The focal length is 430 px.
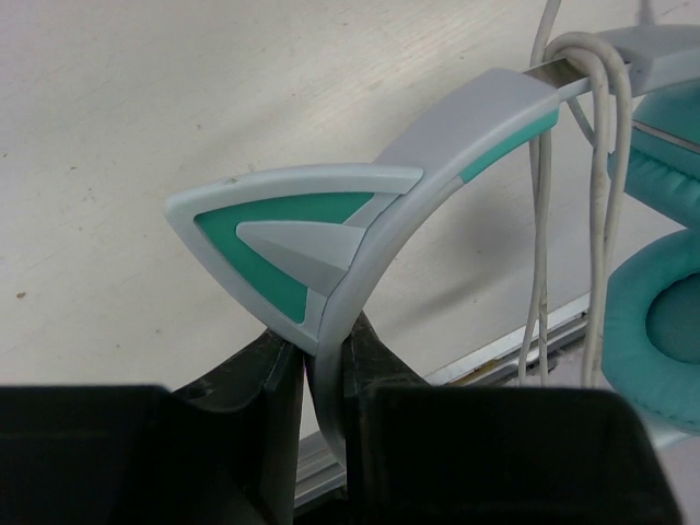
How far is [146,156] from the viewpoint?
0.984 ft

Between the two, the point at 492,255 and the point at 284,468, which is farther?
the point at 492,255

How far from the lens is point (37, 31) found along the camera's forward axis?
0.281 metres

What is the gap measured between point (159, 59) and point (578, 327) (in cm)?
36.4

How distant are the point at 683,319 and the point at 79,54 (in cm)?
37.0

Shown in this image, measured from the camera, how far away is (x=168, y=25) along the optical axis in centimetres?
28.2

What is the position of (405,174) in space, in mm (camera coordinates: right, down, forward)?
(13, -19, 87)

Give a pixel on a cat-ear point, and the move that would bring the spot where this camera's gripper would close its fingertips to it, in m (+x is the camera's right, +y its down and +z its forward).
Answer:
[273,235], offset (-0.009, -0.023, -0.058)

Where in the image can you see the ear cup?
[656,317]

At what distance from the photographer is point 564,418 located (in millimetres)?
32

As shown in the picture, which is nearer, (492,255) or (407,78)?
(407,78)

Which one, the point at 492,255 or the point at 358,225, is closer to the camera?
the point at 358,225

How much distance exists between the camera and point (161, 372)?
1.099ft

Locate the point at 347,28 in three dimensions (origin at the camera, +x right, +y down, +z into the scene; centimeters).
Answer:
(0.4, -15.9, 28.5)

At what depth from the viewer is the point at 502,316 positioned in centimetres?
33.0

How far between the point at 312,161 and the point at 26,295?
0.779ft

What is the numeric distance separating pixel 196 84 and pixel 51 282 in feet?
0.597

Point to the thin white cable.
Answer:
(599, 197)

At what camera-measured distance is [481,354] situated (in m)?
0.337

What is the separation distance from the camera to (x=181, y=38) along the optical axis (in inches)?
11.18
